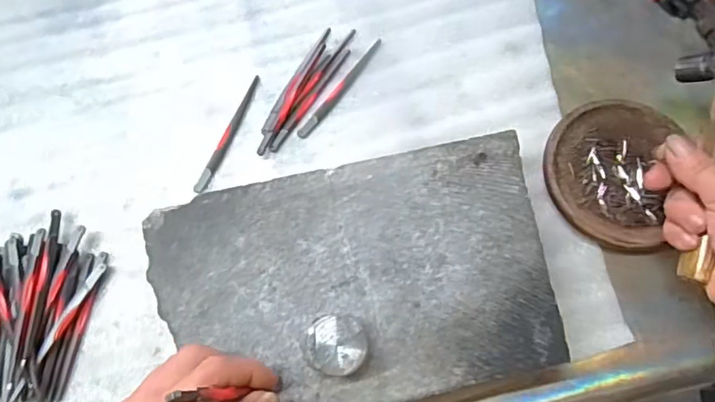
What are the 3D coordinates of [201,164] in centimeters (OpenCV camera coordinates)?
(-11.9, -2.8, 40.8)

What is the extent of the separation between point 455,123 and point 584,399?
0.219 meters

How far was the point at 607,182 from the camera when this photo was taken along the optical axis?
0.406m

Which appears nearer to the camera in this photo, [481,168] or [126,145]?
[481,168]

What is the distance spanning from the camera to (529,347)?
32.7cm

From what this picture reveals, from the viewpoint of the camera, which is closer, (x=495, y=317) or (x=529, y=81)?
(x=495, y=317)

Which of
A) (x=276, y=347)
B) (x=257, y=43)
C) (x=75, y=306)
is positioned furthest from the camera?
(x=257, y=43)

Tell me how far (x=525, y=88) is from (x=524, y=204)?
0.423 feet

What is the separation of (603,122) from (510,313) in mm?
181

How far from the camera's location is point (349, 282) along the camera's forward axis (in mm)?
333

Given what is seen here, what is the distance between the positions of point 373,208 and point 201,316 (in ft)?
0.413

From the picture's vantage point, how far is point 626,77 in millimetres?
436

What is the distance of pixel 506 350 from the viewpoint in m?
0.327

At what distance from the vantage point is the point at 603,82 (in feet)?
1.427

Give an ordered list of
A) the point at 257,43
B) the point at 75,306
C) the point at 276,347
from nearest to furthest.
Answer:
the point at 276,347 → the point at 75,306 → the point at 257,43

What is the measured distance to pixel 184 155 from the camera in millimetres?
409

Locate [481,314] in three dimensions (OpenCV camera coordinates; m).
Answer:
(0.077, 0.070, 0.331)

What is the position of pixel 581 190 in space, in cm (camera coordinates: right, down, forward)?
(16.9, -0.8, 40.4)

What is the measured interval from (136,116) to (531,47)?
0.320 meters

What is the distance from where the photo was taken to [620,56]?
0.443 meters

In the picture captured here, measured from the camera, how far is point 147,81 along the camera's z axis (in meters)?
0.426

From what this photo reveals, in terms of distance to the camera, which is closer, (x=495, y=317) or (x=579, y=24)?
(x=495, y=317)

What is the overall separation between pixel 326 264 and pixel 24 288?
8.27 inches
